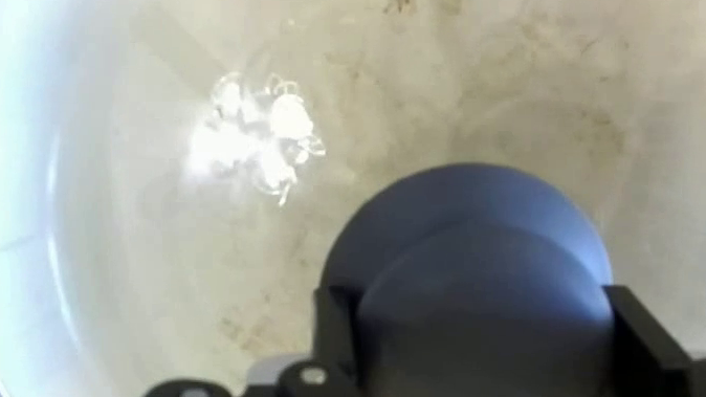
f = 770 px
How far is the point at (151, 293) from where the picture was taken in mm? Reply in plain English. Judging by eye, the point at (151, 293) is 263 mm from the camera.
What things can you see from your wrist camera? A pale shiny surface with brownish marks, and a dark rounded shape with black parts, probably the gripper.
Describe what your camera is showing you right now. The view is mostly filled by a pale, shiny surface with faint brownish marks and a bright patch of glare. At the bottom, a dark, rounded shape with black parts beside it rises into view, probably part of the gripper. The left side is washed out with bluish-white light and shows a curved edge or reflection.
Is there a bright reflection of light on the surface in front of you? Yes, there is.
how far away is point (247, 44) from the camera in this shot
In mm, please. Reply in plain English. From the viewpoint of this photo, point (247, 44) is 252 mm away.
Range to point (365, 9) in mm? Reply in plain English. The z-distance from the camera to point (365, 9) is 254 mm.
